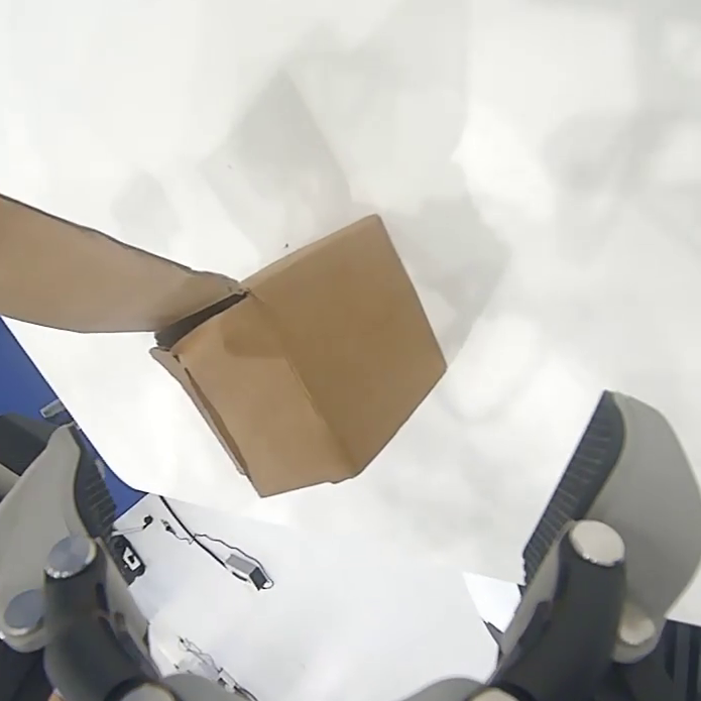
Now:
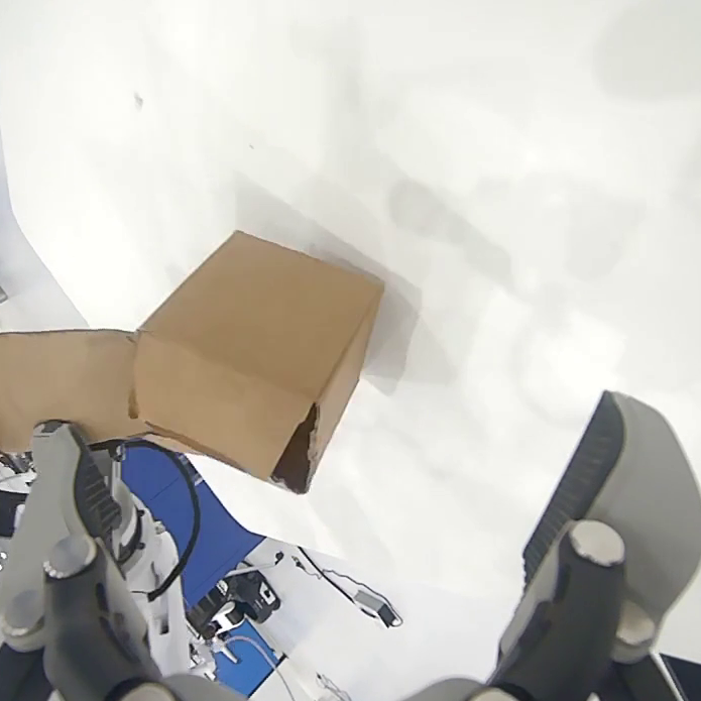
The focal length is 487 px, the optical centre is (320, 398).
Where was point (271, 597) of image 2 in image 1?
[136, 562]
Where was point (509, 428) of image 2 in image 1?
[502, 365]
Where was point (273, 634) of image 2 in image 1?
[137, 600]
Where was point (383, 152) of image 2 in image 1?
out of view
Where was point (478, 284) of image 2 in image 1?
[513, 186]
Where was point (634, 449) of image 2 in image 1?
on the gripper
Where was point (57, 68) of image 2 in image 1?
out of view
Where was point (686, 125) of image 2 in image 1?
out of view
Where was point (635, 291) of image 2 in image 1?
out of view
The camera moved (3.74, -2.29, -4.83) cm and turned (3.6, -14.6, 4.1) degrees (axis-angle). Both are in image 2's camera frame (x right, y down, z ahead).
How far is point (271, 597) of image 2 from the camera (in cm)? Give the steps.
In image 1: (136, 562)
Lens distortion: small
Corrected for the turn = (136, 562) rotated by (-3.6, 14.6, -4.1) degrees = (278, 594)
Disparity in x = 278 - 271 = 7 px, too small to triangulate
Estimated depth ≈ 408.1 cm
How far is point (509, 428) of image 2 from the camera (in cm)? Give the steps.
In image 1: (502, 365)
Lens distortion: small
Corrected for the turn = (502, 365) rotated by (-3.6, 14.6, -4.1) degrees = (659, 374)
Disparity in x = 659 - 509 = 150 px
Pixels from centre = 659 - 320 = 339 px
Depth = (focal length × move right - pixels from centre × move ahead) / disparity = (487 × 3.74 - 339 × (-4.83)) / 150 = (1821.38 - (-1637.37)) / 150 = 3458.75 / 150 = 23.1 cm
